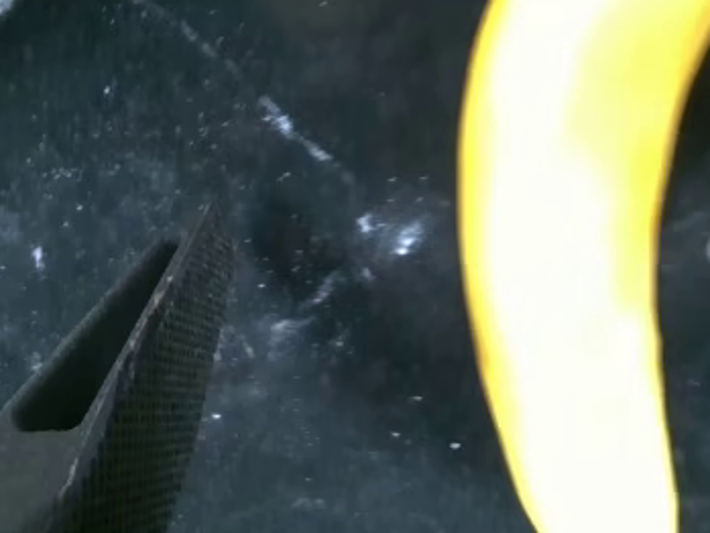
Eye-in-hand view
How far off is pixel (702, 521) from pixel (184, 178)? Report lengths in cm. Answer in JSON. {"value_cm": 16}
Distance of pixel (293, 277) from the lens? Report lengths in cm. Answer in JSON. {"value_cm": 15}
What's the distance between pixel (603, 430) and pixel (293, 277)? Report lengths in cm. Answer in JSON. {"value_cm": 7}
